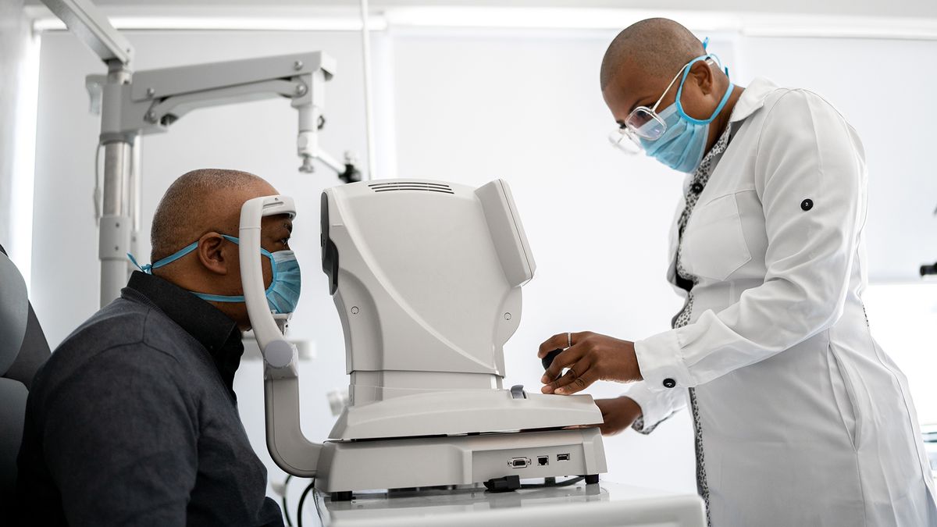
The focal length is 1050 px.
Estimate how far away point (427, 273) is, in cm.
114.3
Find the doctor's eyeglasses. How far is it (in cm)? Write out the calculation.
Pixel: (646, 120)
Endpoints: (618, 148), (711, 55)
Size in the image = √((711 − 618)² + (148 − 55)²) = 132 px
Physical size ≈ 18.0 cm
Distance = focal length × physical size ÷ size in the image = 1050 × 18.0 ÷ 132 = 143.2 cm
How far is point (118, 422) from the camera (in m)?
0.989
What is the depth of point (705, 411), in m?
1.370
